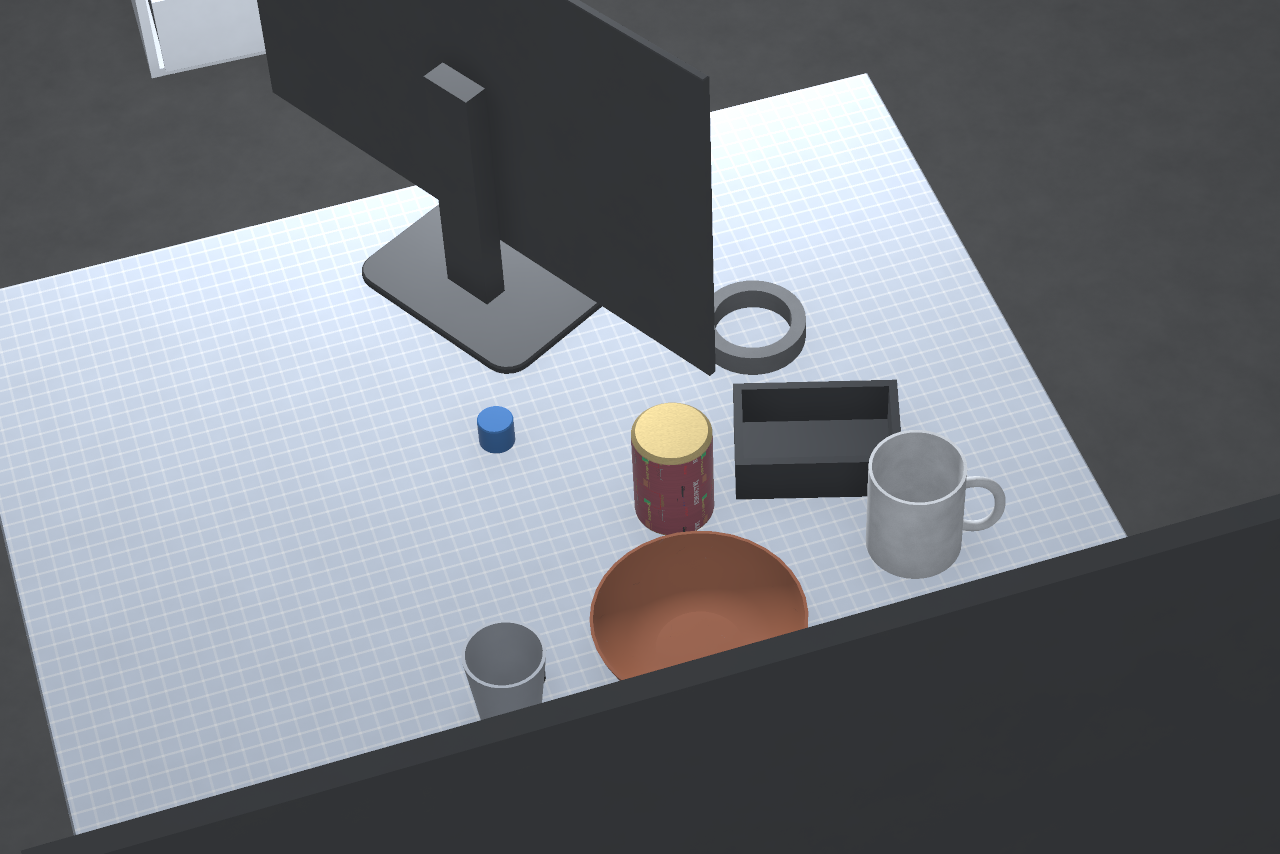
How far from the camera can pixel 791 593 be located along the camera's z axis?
2.64 meters

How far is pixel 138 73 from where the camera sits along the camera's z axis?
4336mm

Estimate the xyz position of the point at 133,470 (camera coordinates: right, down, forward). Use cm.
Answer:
(-48.0, 4.1, 280.6)

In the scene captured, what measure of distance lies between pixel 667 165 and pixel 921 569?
0.43 m

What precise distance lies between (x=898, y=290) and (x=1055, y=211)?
1214 millimetres

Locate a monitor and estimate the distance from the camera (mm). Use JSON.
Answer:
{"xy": [518, 164], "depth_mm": 2769}

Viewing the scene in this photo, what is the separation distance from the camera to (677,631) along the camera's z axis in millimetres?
2655

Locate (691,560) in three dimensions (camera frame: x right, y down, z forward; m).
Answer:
(0.047, 0.121, 2.679)

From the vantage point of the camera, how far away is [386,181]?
13.680 ft

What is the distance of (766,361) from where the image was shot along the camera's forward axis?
9.340ft

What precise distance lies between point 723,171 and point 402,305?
1.217ft

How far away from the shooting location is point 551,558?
2720 mm

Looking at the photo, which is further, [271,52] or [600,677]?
[271,52]

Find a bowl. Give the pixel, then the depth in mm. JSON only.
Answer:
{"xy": [691, 601], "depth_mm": 2675}

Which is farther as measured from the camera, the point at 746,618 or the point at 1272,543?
the point at 746,618

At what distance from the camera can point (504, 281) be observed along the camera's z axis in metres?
2.94

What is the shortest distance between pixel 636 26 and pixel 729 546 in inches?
72.25

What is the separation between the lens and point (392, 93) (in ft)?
9.37

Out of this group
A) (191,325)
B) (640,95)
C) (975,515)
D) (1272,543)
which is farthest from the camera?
(191,325)
